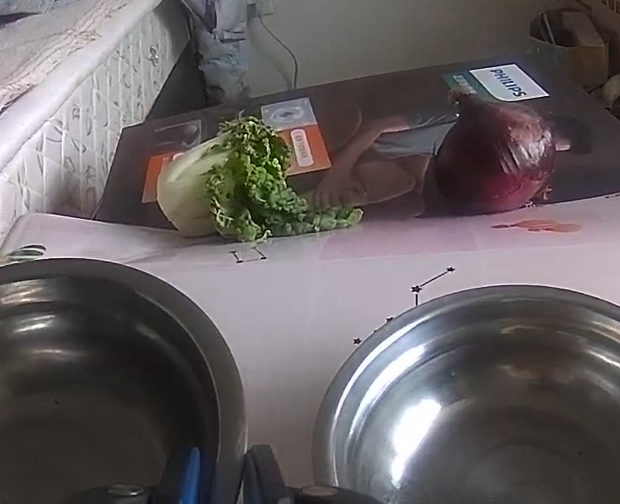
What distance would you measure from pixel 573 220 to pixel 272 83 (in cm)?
147.5

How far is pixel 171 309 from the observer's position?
0.176 metres

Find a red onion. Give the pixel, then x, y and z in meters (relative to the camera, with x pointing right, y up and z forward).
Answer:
(495, 160), at (0.139, 0.069, 0.472)

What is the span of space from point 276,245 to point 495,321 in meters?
0.200

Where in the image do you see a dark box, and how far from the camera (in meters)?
(382, 142), 0.650 meters

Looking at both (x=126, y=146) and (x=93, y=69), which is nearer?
(x=126, y=146)

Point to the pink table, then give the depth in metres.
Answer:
(600,264), 0.365 metres

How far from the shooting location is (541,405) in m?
0.271

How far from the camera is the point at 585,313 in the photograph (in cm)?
27.6

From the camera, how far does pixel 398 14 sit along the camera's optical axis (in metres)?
1.678

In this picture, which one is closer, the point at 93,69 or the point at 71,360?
the point at 71,360

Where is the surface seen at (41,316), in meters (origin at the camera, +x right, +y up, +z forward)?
(-0.084, -0.020, 0.193)

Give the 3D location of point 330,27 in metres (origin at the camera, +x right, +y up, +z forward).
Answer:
(0.067, 0.609, 1.706)

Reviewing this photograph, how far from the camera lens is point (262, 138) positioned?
518 mm

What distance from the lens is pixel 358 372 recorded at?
270 mm

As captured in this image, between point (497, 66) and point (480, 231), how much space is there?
425 mm

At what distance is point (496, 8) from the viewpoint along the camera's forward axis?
1.651 m

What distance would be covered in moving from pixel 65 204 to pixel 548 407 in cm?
73.6

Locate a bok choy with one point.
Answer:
[234,186]

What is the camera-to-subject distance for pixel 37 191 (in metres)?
0.771

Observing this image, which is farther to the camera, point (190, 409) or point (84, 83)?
point (84, 83)
